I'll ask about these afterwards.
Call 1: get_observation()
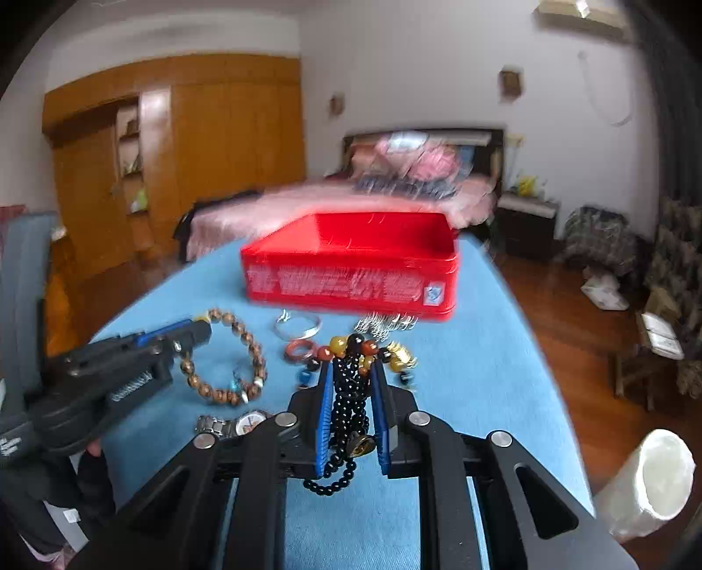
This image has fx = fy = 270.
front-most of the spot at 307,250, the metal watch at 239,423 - the metal watch at 239,423
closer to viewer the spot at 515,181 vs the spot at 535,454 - the spot at 535,454
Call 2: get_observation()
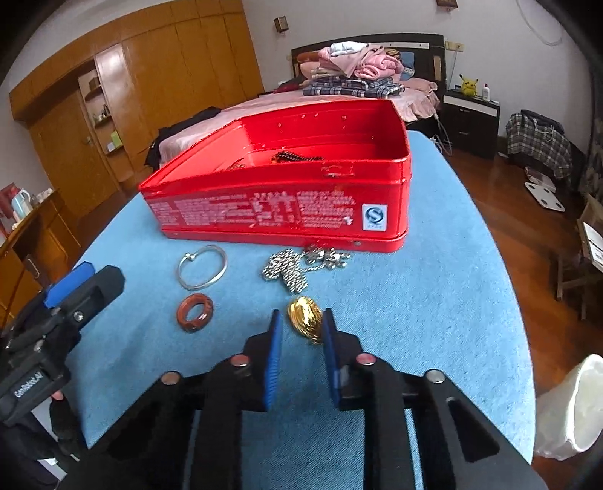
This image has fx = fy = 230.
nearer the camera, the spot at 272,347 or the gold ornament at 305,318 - the spot at 272,347
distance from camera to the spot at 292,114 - 29.9 centimeters
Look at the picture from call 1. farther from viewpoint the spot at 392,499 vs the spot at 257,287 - the spot at 257,287
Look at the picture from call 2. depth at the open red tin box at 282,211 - 15.3 centimeters
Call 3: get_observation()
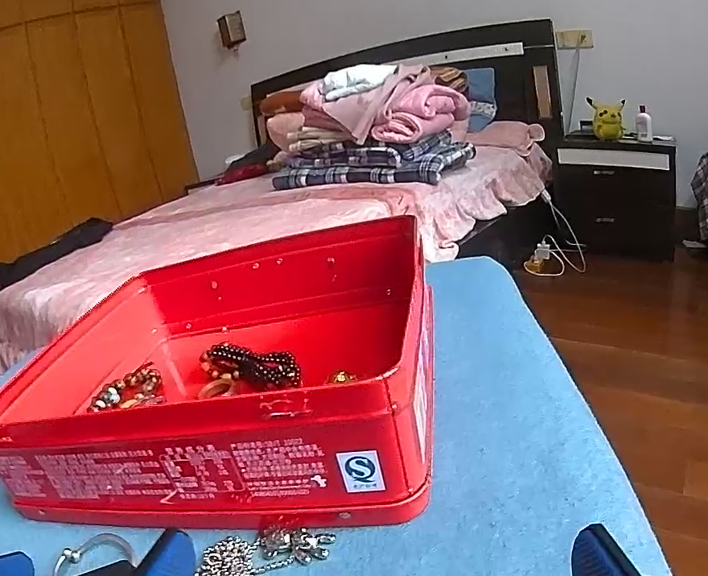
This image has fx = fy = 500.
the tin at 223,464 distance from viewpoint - 17.7 centimeters
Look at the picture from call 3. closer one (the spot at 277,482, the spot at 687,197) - the spot at 277,482
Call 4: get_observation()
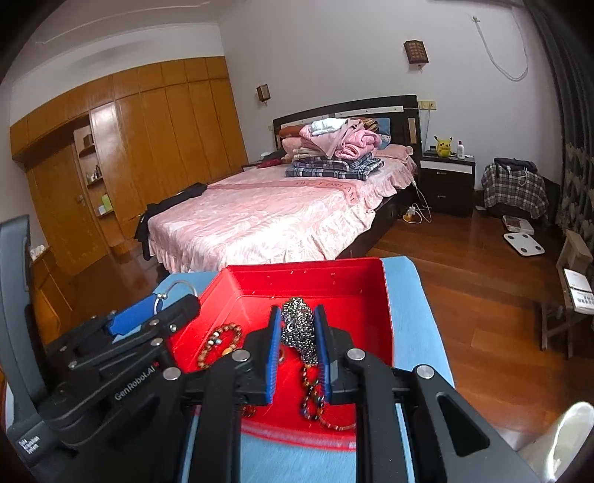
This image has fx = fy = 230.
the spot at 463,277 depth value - 96.2 centimeters
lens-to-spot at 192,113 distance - 265.4 centimeters
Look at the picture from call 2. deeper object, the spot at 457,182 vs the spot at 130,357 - the spot at 457,182
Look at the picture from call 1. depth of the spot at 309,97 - 302.8 centimeters
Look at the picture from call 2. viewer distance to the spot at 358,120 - 28.0 centimeters
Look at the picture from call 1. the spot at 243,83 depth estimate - 244.6 centimeters
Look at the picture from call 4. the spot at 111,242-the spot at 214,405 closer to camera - the spot at 214,405
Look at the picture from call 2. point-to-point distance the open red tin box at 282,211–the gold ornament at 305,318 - 7.2 centimeters
